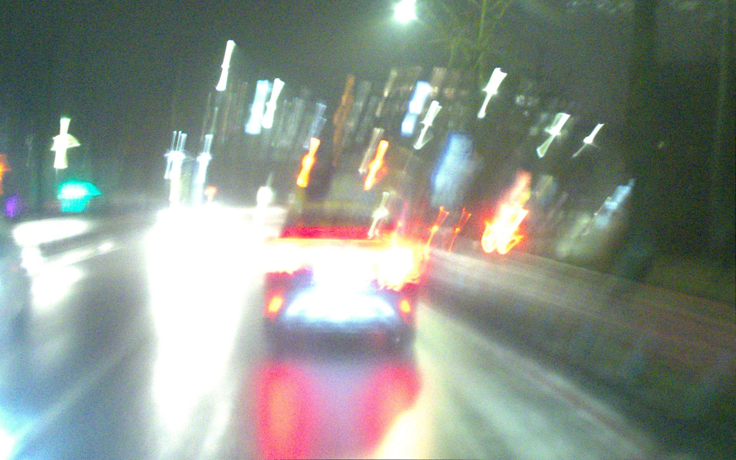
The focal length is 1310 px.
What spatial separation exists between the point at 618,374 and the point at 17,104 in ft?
93.2

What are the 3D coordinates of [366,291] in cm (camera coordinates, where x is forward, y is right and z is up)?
(1356, 1, -67)

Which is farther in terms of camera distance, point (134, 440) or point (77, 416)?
point (77, 416)

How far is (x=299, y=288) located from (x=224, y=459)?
18.5 feet

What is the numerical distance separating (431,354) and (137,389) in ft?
11.7

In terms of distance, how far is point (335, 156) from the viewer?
3552cm

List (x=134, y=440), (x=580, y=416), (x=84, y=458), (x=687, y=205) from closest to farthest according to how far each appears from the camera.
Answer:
(x=84, y=458), (x=134, y=440), (x=580, y=416), (x=687, y=205)

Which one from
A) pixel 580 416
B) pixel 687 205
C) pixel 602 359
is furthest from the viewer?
pixel 687 205

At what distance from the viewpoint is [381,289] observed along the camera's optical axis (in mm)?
13609

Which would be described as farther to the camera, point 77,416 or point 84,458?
point 77,416

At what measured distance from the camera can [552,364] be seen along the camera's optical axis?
1293 cm

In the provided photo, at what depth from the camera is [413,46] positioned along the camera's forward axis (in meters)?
26.0

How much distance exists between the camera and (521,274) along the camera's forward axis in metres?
17.7

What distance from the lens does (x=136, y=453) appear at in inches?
328

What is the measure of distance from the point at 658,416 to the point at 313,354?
4754mm

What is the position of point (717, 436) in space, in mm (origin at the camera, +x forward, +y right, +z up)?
(8648, 2317, -1381)

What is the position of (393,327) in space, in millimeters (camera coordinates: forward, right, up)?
(13563, 293, -1045)

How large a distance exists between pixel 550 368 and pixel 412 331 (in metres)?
1.61

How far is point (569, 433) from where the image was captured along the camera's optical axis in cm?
938

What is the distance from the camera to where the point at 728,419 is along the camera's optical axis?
30.8 ft

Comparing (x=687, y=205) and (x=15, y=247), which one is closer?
(x=15, y=247)

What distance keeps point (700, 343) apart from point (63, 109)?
103ft

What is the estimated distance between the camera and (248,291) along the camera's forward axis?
13.5m
